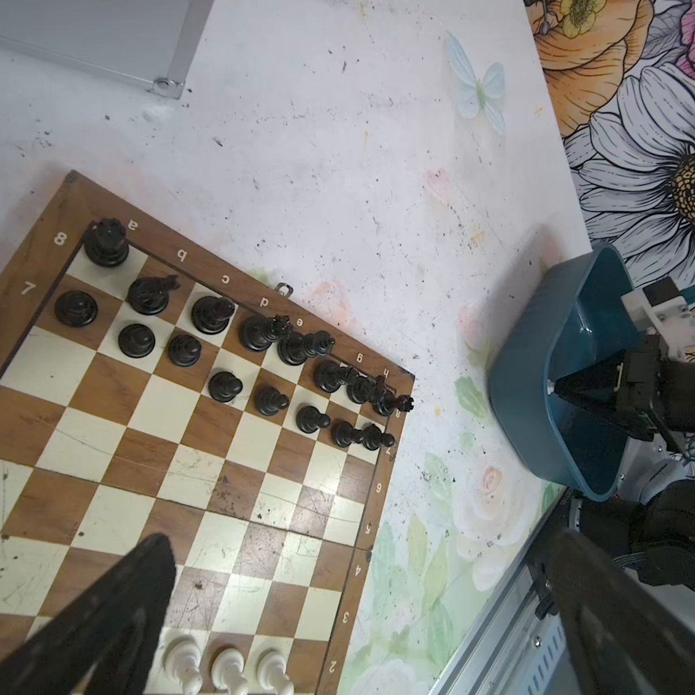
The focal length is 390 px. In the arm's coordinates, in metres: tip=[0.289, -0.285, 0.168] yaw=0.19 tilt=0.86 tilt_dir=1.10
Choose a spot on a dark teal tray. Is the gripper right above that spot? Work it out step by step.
Dark teal tray: pixel (533, 386)
Spot straight below the gripper: (207, 477)
Offset right in the image ≈ 0.252 m
Offset up in the image ≈ 0.049 m
Image right, in the arm's axes = (cos(yaw), sin(yaw)) = (cos(0.19), sin(0.19)) = (0.982, 0.189)
Image up, in the arm's axes = (-sin(yaw), cos(yaw)) = (-0.189, 0.982)
Move = offset right · image right + offset up · image up = 0.252 · (0.982, 0.189) + 0.049 · (-0.189, 0.982) = (0.238, 0.096) m
New position = tip + move = (0.289, -0.285) + (0.238, 0.096) = (0.527, -0.189) m
Distance to move = √(0.238² + 0.096²) = 0.257 m
Lined up (within 0.02 m)? 0.257 ≥ 0.02, so no
